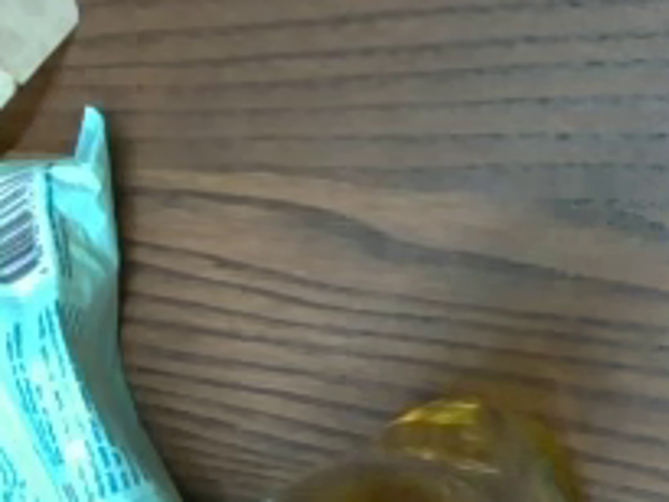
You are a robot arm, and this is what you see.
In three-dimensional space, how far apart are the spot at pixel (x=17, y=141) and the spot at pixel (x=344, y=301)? 87 millimeters.
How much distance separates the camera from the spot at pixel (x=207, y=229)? 238 millimeters.
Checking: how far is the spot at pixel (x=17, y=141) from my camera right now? 251 millimeters.
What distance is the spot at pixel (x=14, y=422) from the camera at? 211 millimeters.
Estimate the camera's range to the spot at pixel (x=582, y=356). 217 millimeters.
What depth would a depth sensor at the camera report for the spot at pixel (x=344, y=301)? 230 millimeters.
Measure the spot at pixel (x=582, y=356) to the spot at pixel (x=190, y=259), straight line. 88 millimeters.
